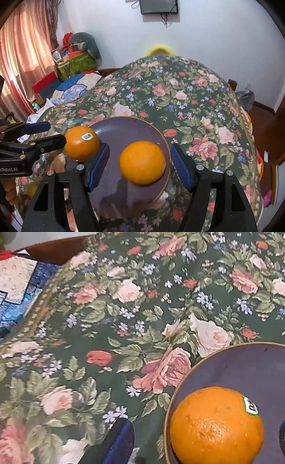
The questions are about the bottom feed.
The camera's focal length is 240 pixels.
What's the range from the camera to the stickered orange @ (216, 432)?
5.4 inches
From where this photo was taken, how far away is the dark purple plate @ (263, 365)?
8.5 inches
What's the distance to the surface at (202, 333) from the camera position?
10.2 inches
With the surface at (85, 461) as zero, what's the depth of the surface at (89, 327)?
9.4 inches
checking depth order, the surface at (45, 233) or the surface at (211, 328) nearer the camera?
the surface at (211, 328)
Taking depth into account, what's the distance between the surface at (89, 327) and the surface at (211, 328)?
6.3 inches
